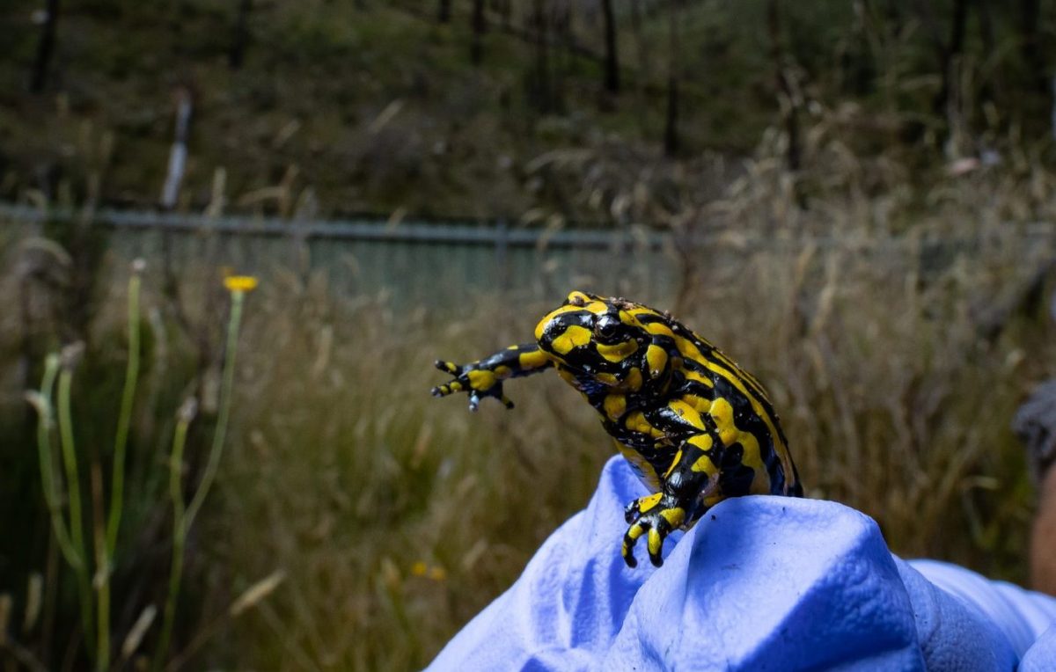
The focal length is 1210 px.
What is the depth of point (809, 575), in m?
0.080
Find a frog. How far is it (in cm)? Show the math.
Pixel: (650, 407)
Edges: (438, 360), (799, 496)
Span in the image = sqrt((799 - 438)^2 + (496 - 360)^2) = 386 px
Real span: about 2.7 cm
Distance from the camera = focal length * real span / span in the image = 1210 * 2.7 / 386 = 8.5 cm
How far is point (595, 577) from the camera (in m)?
0.103
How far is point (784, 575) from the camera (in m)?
0.081
